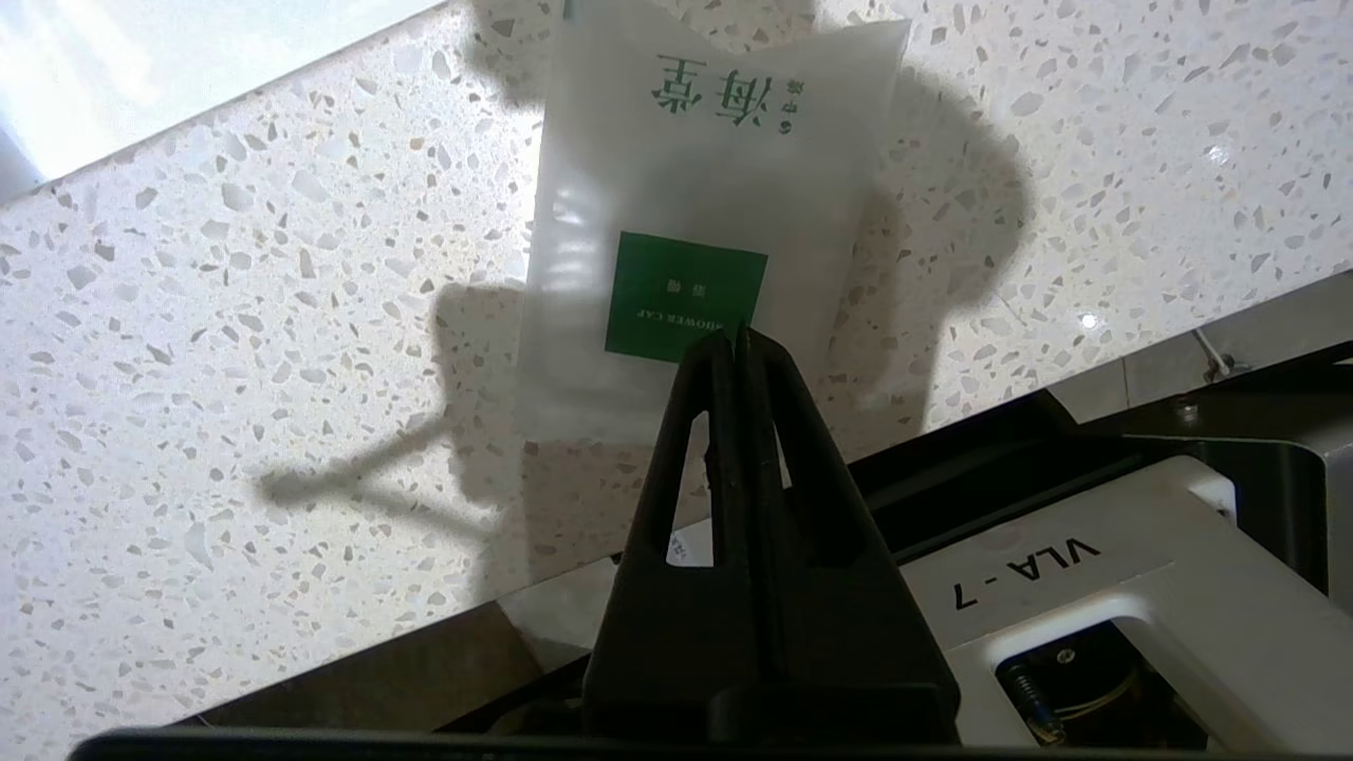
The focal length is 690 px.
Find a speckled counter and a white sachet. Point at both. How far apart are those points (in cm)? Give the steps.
Speckled counter: at (211, 318), depth: about 14.5 cm
White sachet: at (698, 200), depth: about 12.9 cm
Difference in the image plane: about 10.5 cm
Depth difference = 14.5 - 12.9 = 1.6 cm
Distance = sqrt(difference in the image plane^2 + depth difference^2) = sqrt(10.5^2 + 1.6^2) = 10.6 cm
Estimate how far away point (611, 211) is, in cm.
13.2
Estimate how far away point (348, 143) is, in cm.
13.4
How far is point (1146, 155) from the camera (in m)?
0.15
